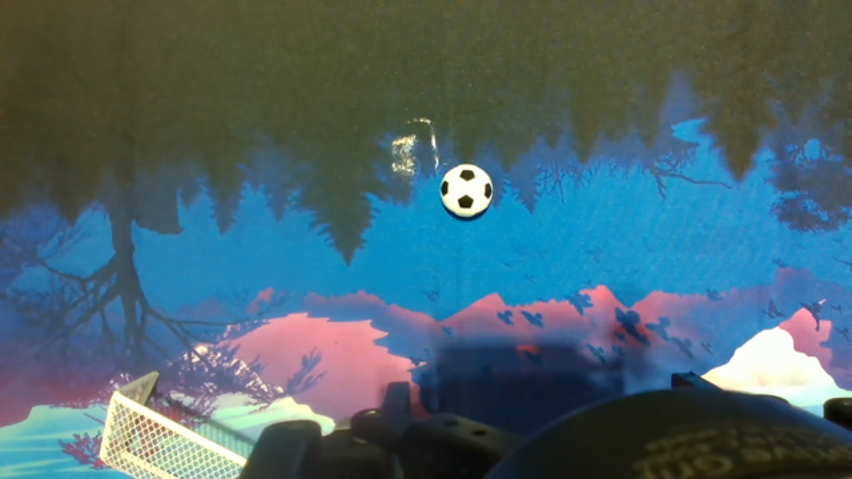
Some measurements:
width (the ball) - 3 cm
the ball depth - 40 cm
